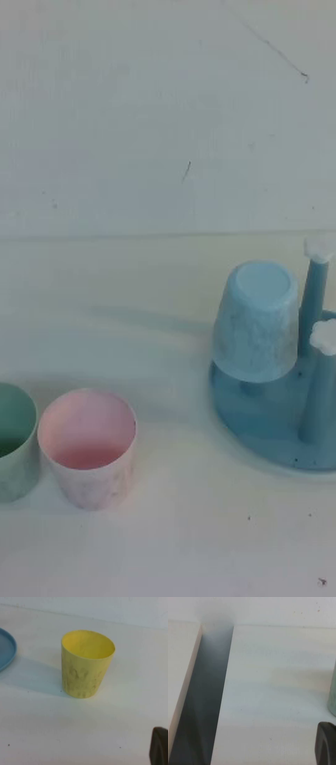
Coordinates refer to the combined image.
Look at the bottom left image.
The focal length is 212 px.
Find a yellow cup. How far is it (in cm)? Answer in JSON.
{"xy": [85, 663], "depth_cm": 27.2}
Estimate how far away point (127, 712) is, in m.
0.34
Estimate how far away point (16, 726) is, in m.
0.28
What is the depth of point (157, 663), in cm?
46.1
